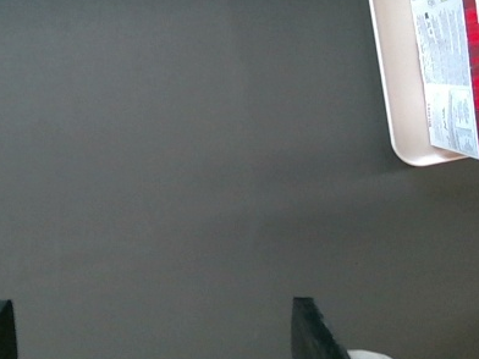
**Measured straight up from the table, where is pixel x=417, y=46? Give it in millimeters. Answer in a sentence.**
It's 0 mm up.

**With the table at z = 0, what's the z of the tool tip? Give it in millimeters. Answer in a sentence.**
The tips are 402 mm up.

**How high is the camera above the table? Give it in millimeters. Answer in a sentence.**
It's 557 mm up.

